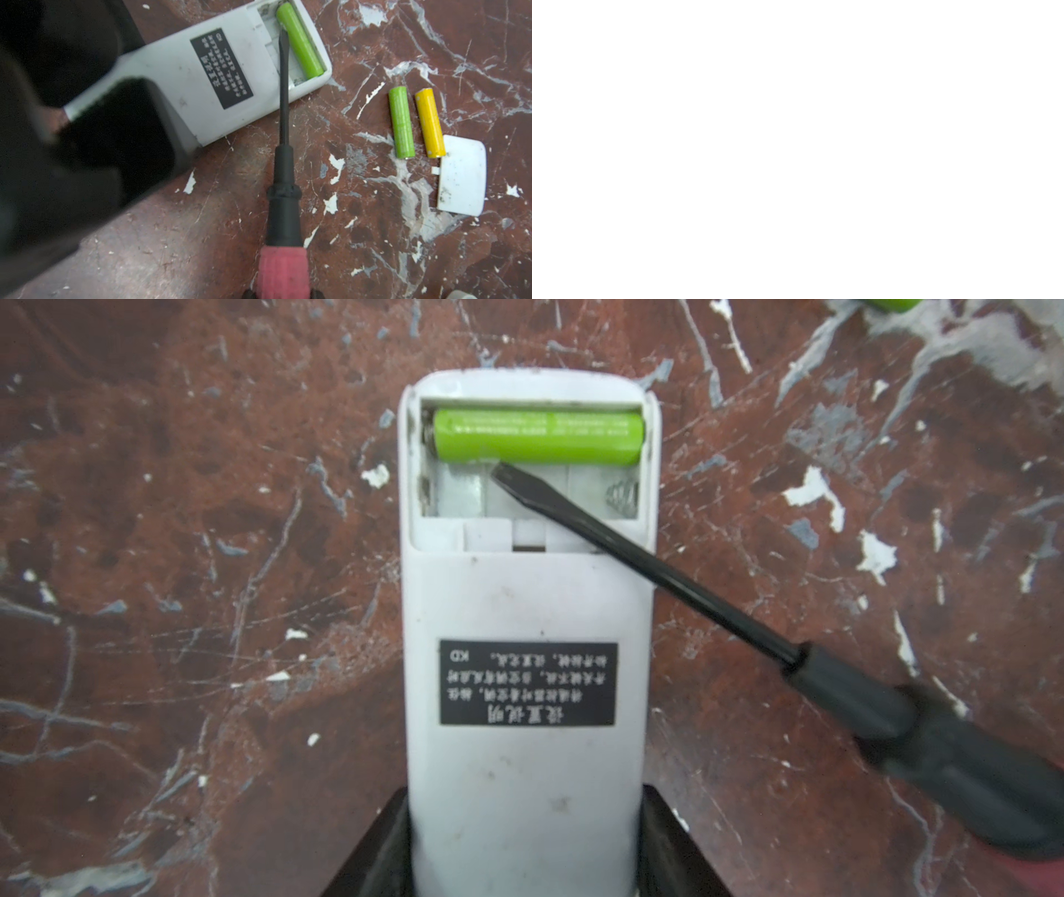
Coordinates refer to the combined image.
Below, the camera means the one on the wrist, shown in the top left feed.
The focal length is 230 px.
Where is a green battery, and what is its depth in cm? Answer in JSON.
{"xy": [401, 122], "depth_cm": 14.6}
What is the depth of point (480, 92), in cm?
17.2
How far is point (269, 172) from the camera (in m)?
0.136
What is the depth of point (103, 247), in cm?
11.7
